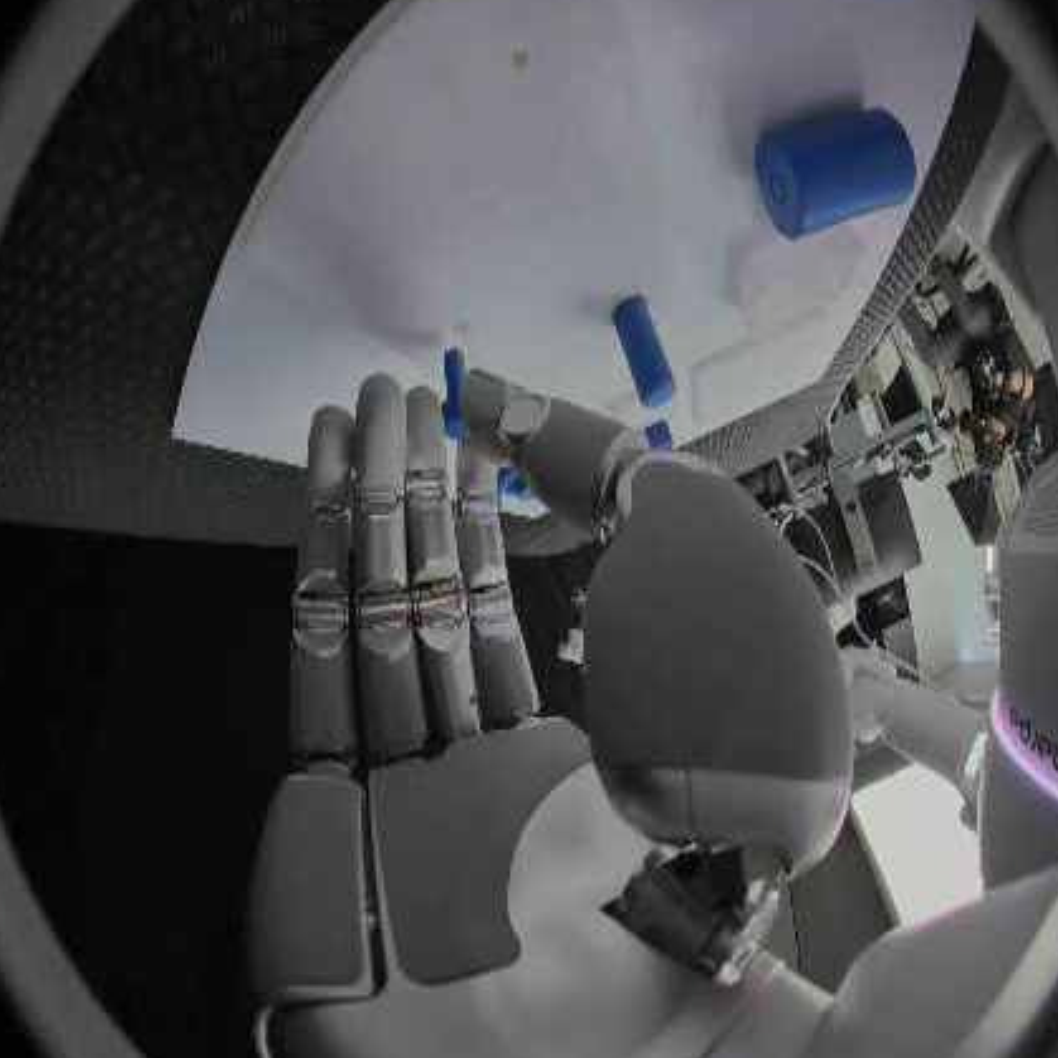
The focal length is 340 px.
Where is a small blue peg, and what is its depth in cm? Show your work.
Pixel: (642, 349)
Endpoints: (625, 298), (662, 405)
Apparent size = sqrt((662 - 625)^2 + (405 - 298)^2) = 113 px
Real size: about 4.2 cm
Distance = focal length * real size / apparent size = 340 * 4.2 / 113 = 12.6 cm
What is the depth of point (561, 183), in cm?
8.5
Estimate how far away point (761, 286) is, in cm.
15.1
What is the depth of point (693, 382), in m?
0.23
